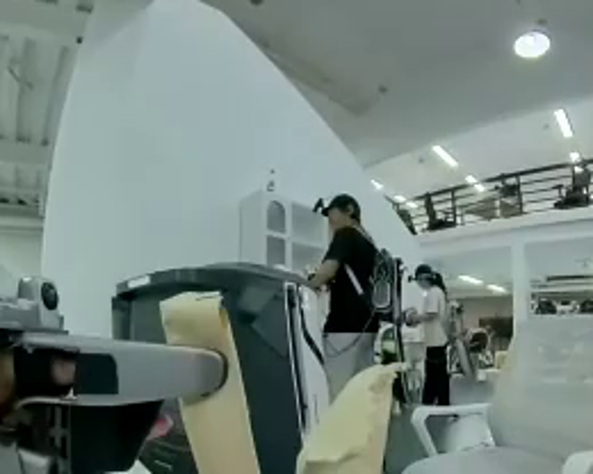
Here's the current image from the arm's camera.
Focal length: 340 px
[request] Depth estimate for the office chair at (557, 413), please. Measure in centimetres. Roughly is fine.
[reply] 74 cm
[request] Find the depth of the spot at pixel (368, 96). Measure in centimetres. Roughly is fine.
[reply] 629 cm
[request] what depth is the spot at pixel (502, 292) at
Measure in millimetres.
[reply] 6293 mm
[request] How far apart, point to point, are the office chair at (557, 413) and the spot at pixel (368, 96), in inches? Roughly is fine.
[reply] 250 in
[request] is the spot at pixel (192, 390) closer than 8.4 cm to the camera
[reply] no
